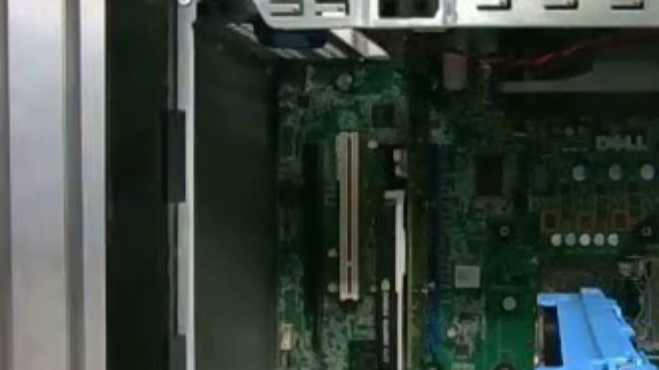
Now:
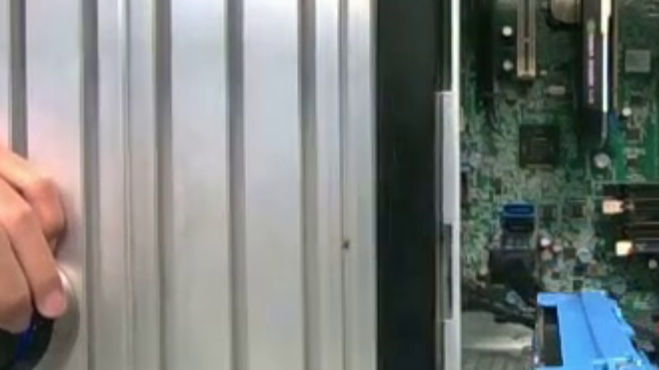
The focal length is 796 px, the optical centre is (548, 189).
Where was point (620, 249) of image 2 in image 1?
out of view
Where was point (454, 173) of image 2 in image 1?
out of view
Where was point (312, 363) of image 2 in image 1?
out of view
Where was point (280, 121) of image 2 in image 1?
hidden
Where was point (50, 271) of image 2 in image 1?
out of view
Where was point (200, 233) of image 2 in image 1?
out of view
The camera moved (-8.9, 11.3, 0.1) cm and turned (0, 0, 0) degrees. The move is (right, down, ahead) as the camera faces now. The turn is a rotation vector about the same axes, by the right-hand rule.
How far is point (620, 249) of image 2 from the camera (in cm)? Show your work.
Same point in image 1: out of view, so can't triangulate
Estimated depth ≈ 39.1 cm
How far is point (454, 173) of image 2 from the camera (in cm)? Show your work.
Same point in image 1: out of view, so can't triangulate
Estimated depth ≈ 26.4 cm
